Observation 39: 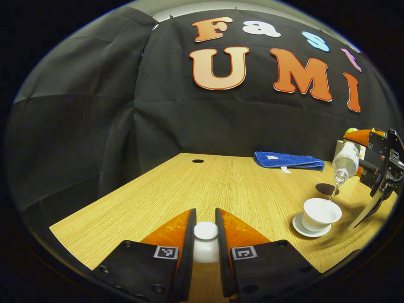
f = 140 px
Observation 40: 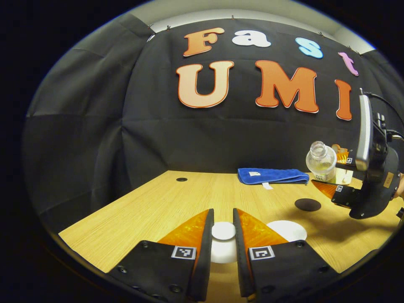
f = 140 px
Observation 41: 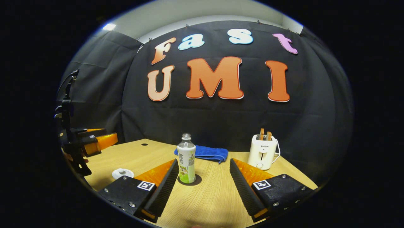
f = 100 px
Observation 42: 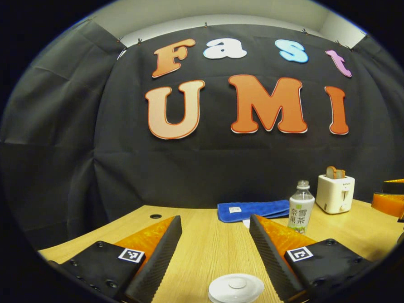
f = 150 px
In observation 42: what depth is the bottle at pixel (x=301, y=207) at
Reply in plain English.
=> Looks like 0.247m.
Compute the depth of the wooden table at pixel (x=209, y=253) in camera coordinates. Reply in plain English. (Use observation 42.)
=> About 0.321m from the camera.
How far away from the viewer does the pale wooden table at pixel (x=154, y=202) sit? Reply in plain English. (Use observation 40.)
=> Around 0.442m.
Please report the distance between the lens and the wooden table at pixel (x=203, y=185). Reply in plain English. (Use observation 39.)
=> 0.425m.
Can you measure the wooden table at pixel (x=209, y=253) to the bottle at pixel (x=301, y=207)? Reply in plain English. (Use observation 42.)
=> Best guess: 0.293m.
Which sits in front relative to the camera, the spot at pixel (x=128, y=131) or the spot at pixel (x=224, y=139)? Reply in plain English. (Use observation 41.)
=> The spot at pixel (x=224, y=139), I think.
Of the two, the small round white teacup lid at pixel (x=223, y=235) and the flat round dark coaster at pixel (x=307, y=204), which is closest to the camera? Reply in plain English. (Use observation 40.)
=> Closer: the small round white teacup lid
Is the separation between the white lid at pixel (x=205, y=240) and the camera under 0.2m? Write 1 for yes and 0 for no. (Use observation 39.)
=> 1
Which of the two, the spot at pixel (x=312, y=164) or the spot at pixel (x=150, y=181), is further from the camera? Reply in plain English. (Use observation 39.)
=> Probably the spot at pixel (x=312, y=164).
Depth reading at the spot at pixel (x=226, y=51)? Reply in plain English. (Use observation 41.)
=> Roughly 0.563m from the viewpoint.
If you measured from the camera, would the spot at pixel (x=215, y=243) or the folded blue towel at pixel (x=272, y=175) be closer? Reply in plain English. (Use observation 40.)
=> The spot at pixel (x=215, y=243) is closer.
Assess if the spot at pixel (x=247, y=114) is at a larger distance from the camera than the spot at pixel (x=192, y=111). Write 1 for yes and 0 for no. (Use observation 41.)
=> 0
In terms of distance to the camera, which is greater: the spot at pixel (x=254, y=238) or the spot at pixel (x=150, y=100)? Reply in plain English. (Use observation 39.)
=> The spot at pixel (x=150, y=100) is deeper.
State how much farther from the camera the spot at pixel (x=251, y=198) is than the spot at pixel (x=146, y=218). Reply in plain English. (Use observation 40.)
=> 0.137m behind.
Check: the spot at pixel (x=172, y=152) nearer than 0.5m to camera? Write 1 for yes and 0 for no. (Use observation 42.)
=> 0
